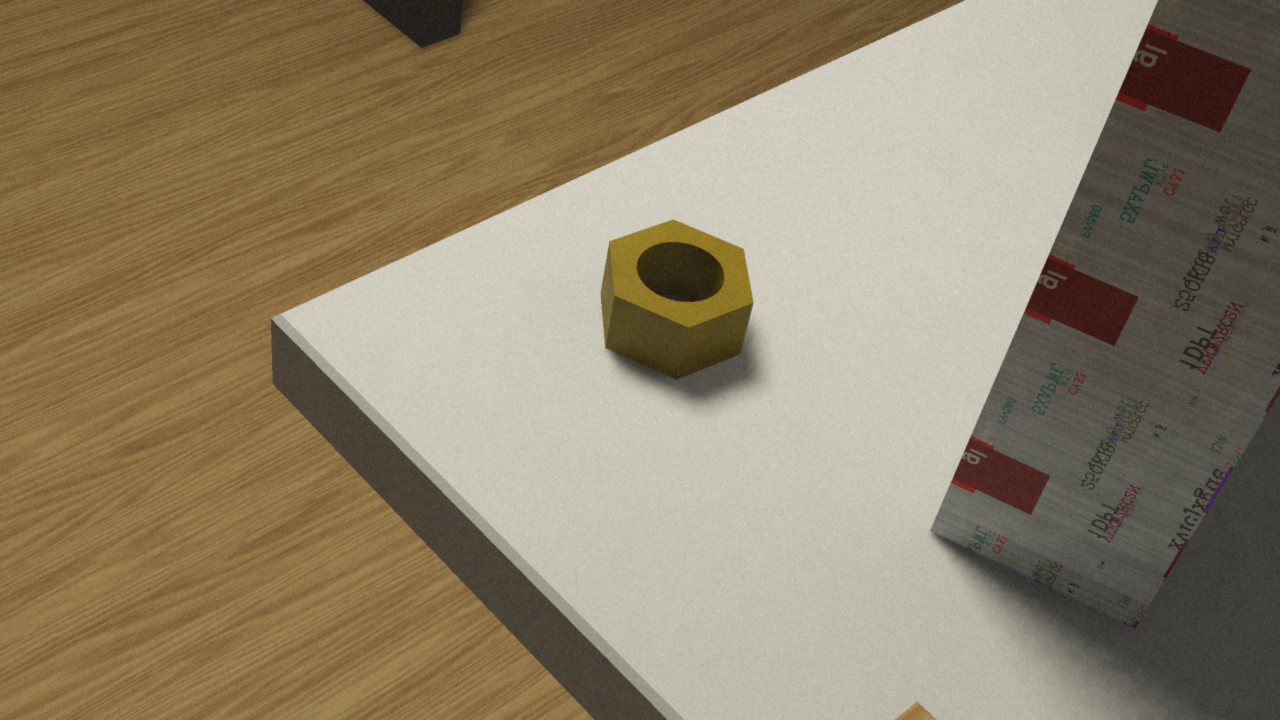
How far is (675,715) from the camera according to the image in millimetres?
366

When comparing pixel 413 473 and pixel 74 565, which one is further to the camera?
pixel 74 565

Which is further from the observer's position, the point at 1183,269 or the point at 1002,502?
the point at 1002,502

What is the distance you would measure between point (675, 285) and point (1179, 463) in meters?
0.16

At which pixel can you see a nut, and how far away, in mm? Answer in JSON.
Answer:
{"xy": [686, 276], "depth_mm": 459}

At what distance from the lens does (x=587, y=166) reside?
1.59m

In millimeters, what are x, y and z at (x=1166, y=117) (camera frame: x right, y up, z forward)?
(104, 48, 316)

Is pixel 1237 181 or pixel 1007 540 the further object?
pixel 1007 540

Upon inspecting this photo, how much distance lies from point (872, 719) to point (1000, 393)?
3.22 inches

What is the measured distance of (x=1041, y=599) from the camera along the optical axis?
40.5 cm

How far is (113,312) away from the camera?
135.9 cm

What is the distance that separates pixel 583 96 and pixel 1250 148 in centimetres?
139.4

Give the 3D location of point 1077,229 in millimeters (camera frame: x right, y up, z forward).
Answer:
(93, 28, 340)

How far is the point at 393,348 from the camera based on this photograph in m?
0.43

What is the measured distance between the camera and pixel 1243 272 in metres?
0.33

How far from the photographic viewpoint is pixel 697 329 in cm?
43.0

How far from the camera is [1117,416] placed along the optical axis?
1.197 ft

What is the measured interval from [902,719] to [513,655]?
0.86 m
